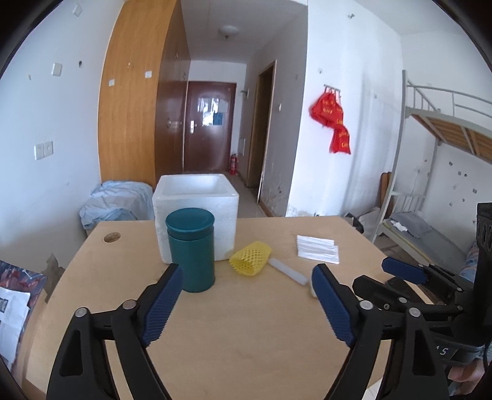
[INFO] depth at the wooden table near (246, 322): 29.3cm
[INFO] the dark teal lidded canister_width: 7.8cm
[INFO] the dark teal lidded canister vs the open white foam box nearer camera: The dark teal lidded canister
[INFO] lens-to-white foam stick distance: 41.5cm
